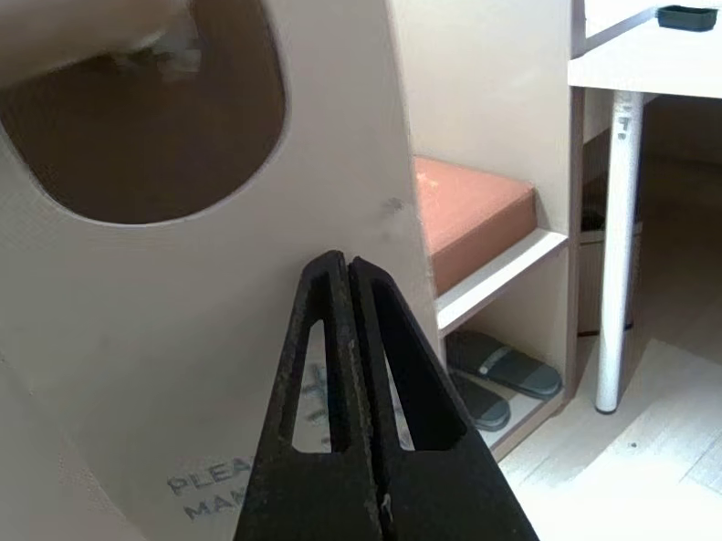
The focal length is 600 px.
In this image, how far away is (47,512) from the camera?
0.193 m

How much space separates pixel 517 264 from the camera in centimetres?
106.4

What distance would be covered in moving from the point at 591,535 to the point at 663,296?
2.374 ft

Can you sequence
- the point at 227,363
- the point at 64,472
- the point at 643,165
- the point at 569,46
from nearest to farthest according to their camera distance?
the point at 227,363 → the point at 64,472 → the point at 569,46 → the point at 643,165

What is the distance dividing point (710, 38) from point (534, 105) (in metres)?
0.244

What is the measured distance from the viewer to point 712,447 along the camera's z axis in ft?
3.917

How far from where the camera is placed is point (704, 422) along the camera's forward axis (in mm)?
1244

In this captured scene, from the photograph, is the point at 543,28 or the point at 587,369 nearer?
the point at 543,28

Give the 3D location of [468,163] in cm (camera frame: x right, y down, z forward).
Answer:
(20.0, -20.3, 118.7)

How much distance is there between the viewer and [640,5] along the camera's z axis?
1069 mm

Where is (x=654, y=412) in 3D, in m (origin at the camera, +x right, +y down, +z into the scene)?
(0.594, 0.294, 1.279)

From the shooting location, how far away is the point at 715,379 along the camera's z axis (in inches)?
52.25

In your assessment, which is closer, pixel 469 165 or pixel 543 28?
pixel 543 28

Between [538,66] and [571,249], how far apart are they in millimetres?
340

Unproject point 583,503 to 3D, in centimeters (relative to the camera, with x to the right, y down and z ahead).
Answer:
(40.7, 43.2, 113.4)

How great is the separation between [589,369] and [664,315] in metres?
0.278

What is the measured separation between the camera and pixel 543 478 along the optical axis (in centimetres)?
118.6

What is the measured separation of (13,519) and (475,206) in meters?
0.947

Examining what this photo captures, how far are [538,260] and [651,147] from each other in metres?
1.390

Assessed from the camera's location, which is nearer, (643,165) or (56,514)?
(56,514)

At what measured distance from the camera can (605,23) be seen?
1.012 meters

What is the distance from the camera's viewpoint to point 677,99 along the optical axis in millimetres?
2091

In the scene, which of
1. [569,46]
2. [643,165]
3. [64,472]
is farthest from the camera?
[643,165]
